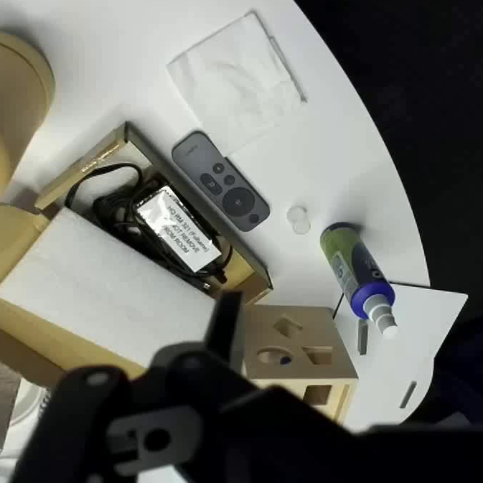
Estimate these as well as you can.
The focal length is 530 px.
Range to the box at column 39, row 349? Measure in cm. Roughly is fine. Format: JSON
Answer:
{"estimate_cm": 58}
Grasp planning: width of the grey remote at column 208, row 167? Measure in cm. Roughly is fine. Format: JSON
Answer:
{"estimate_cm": 5}
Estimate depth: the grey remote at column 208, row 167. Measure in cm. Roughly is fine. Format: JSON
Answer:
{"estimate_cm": 60}
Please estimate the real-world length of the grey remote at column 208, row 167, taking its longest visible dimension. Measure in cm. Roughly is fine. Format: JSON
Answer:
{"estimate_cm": 14}
